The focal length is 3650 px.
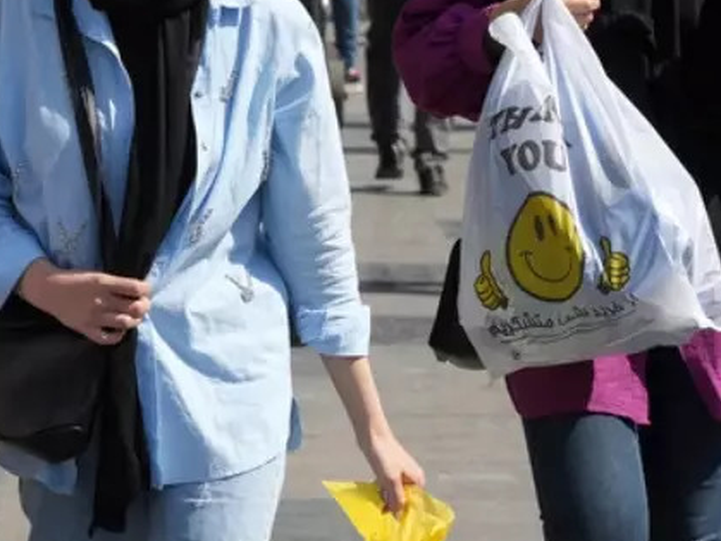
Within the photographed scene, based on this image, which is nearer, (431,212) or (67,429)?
(67,429)

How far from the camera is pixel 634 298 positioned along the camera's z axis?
15.3 feet

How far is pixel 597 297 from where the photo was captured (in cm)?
467

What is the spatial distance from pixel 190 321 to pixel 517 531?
129 inches

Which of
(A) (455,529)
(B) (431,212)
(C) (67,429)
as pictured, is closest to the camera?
(C) (67,429)

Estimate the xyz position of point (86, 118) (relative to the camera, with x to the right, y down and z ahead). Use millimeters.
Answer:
(-328, -183, 4360)

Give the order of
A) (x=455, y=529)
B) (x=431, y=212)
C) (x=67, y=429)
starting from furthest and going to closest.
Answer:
(x=431, y=212) → (x=455, y=529) → (x=67, y=429)

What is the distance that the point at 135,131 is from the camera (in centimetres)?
437

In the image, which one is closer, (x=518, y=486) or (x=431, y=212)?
(x=518, y=486)

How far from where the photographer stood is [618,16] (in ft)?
15.9

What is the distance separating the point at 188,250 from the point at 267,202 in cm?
13

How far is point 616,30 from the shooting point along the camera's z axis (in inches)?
191

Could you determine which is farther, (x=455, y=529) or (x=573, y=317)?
(x=455, y=529)

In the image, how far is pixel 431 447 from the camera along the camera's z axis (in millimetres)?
8510

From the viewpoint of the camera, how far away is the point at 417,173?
43.1 feet

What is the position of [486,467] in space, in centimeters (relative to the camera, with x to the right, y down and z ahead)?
(28, 44, 824)

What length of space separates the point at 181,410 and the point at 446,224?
794cm

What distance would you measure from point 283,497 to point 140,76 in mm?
3656

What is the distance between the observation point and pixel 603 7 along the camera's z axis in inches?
191

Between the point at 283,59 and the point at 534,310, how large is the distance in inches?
20.8

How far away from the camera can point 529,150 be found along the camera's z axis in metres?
4.70

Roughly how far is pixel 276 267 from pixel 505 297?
39 cm

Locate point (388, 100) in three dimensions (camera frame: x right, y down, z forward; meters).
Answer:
(0.10, -0.60, 13.02)
